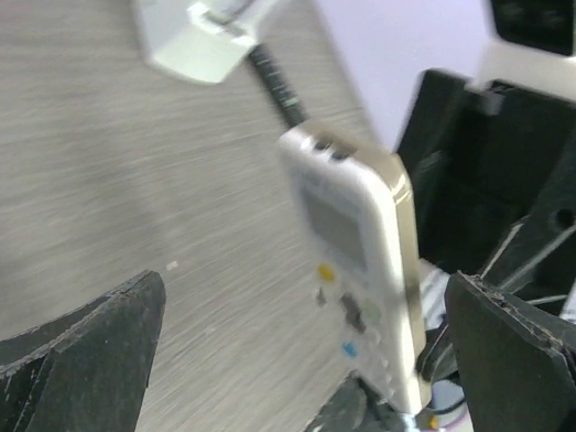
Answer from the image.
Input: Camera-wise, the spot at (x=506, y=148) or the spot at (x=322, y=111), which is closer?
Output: The spot at (x=506, y=148), it seems.
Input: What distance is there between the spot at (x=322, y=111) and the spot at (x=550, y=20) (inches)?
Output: About 20.3 in.
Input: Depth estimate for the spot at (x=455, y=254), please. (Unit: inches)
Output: Roughly 9.3 in from the viewpoint.
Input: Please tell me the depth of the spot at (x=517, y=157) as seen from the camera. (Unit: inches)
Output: Estimated at 8.1 in.
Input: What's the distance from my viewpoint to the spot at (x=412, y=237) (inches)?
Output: Approximately 5.2 in.
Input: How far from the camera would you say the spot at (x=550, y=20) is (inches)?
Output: About 7.3 in.
